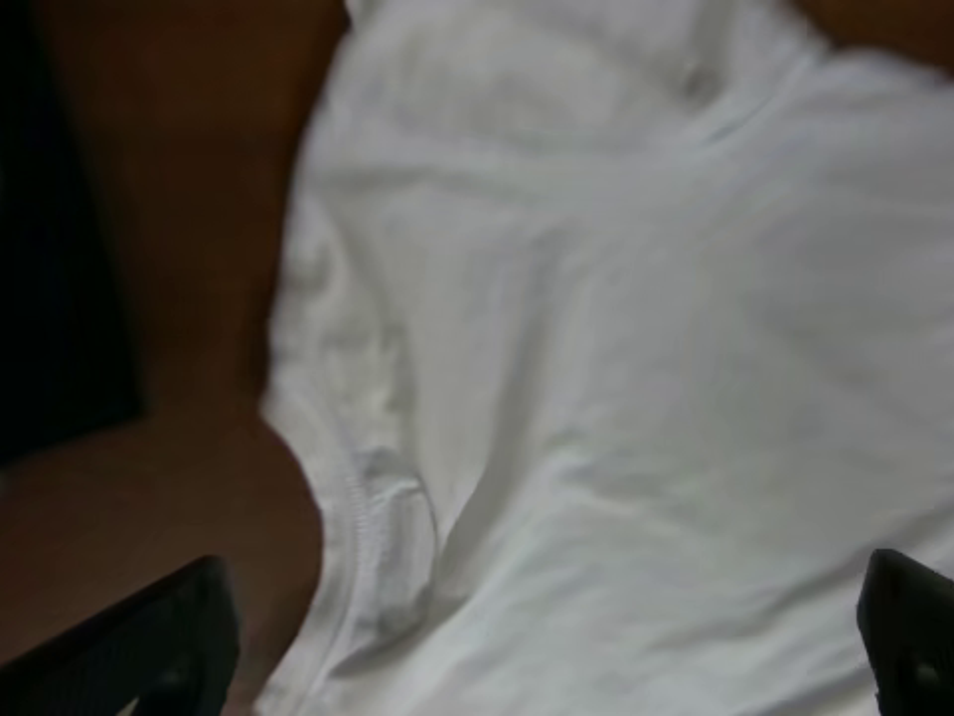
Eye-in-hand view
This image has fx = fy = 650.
Q: Estimate how much forward motion is left before the fingertips draw level with the white cloth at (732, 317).
A: 8.8 inches.
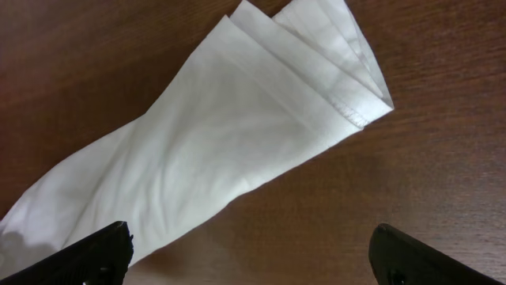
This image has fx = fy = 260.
Q: Estimate how much forward motion is left before the fingertips draw level with the white cloth at (261, 103).
A: 4.3 inches.
